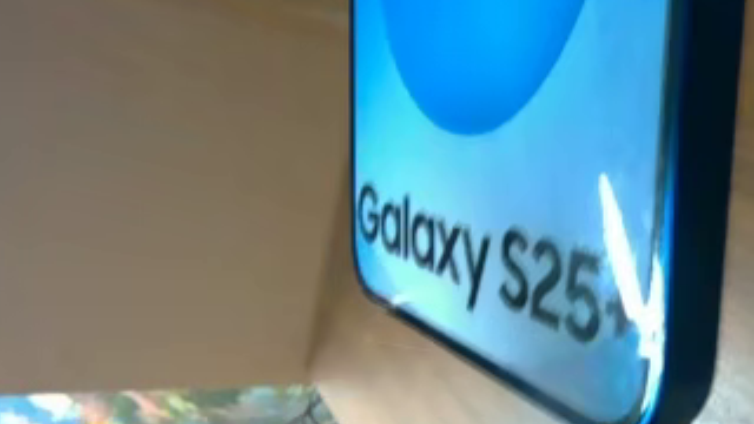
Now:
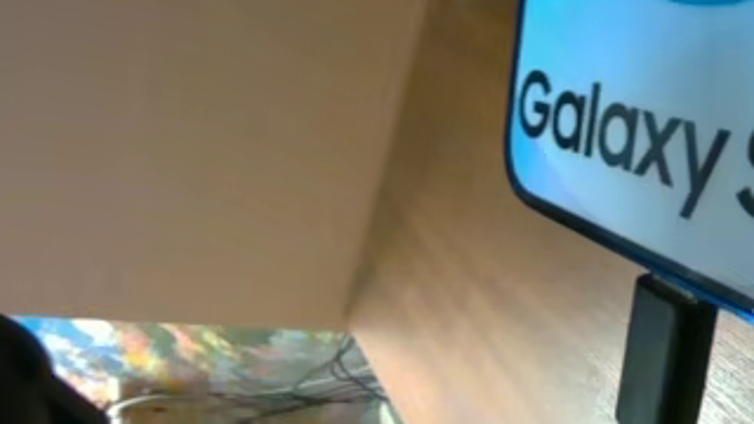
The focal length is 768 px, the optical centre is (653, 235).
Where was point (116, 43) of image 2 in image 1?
[49, 114]
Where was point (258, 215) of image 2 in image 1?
[208, 275]
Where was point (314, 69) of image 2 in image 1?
[256, 124]
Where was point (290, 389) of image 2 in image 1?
out of view
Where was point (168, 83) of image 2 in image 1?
[106, 150]
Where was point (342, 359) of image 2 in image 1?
[314, 412]
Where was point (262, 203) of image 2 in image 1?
[212, 262]
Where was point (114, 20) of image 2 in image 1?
[45, 90]
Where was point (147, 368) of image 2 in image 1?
out of view
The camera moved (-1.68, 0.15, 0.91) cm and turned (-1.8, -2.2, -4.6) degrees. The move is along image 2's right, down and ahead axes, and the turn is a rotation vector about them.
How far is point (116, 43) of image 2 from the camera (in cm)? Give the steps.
In image 1: (49, 114)
Lens distortion: too large to triangulate
Estimated depth ≈ 64.1 cm
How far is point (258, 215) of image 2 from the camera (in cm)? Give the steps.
In image 1: (208, 275)
Lens distortion: small
Corrected for the turn = (208, 275) rotated by (1.8, 2.2, 4.6) degrees = (246, 216)
Parallax in x = 246 − 258 = -12 px
Pixels from centre = 246 − 653 = -407 px
Depth = (focal length × move right − pixels from centre × move ahead) / parallax = (768 × (-1.68) − (-407) × 0.91) / (-12) = (-1290.24 − (-370.37)) / (-12) = -919.87 / (-12) = 76.7 cm
